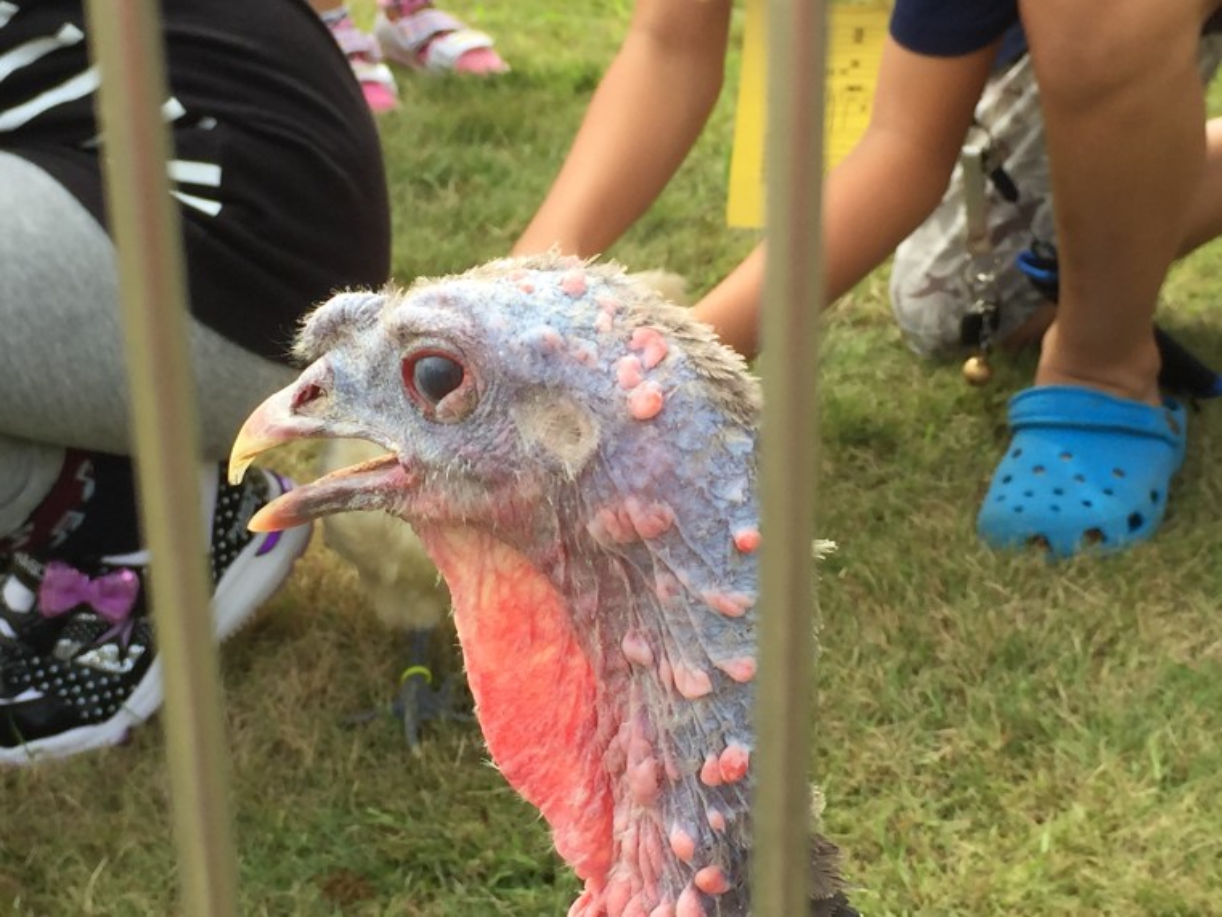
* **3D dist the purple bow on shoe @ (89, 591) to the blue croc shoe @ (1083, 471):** 0.5 m
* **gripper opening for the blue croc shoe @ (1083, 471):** 0.1 m
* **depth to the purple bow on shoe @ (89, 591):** 1.2 m
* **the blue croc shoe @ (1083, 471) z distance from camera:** 1.3 m
